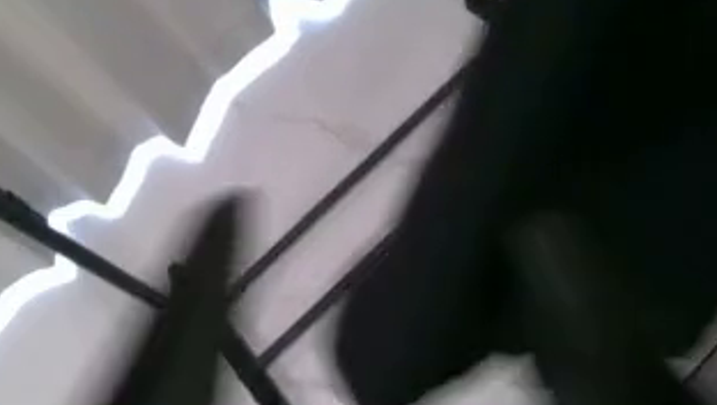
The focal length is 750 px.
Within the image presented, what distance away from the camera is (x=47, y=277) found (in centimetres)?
140.7

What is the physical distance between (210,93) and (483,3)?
0.539 meters

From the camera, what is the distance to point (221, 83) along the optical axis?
146.5 cm

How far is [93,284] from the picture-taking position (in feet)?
4.493

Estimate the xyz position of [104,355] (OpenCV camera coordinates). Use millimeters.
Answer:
(-447, 272, 1289)

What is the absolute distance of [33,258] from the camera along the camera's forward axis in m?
1.398

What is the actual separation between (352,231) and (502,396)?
0.371 meters

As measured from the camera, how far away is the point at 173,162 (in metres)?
1.439

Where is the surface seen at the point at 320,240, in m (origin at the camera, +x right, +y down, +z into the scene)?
(-0.063, 0.066, 1.262)

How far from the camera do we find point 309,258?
4.109 feet

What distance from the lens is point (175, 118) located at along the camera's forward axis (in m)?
1.440

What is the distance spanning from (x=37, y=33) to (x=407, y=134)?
63.5 cm

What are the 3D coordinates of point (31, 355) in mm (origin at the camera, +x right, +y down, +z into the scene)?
(-604, 284, 1340)

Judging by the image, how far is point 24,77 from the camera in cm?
122.8

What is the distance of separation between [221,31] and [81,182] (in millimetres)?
392

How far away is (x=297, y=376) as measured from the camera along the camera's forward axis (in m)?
1.157
